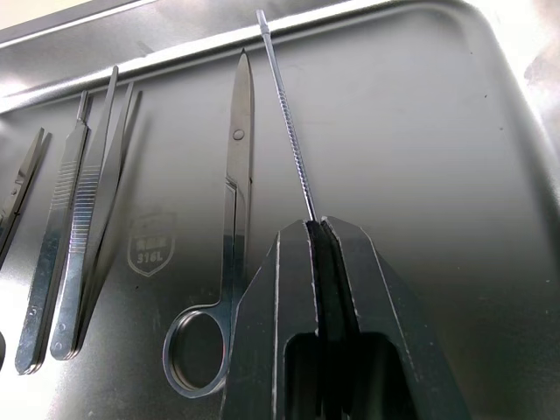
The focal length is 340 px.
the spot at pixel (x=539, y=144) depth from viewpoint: 0.108 metres
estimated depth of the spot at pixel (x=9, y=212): 0.150 metres
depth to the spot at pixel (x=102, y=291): 0.123 metres
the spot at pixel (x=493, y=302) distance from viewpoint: 0.095 metres
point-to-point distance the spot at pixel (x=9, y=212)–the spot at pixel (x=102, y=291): 0.069 metres
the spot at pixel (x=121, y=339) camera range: 0.113 metres
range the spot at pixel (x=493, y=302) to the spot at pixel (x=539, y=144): 0.054 metres
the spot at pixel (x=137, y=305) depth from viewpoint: 0.116 metres
